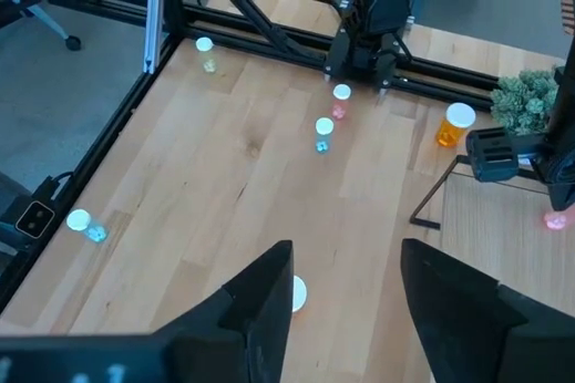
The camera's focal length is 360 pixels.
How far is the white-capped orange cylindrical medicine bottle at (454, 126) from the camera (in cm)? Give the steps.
True size ≈ 7.6 cm
Opposite edges: (445, 146), (466, 104)
Size in pixels = √((466 - 445)² + (146 - 104)²) = 47 px
Distance from the camera = focal length × true size / size in pixels = 360 × 7.6 / 47 = 58.2 cm
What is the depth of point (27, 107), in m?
1.59
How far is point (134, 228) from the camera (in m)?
0.52
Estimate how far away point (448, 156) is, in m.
0.61
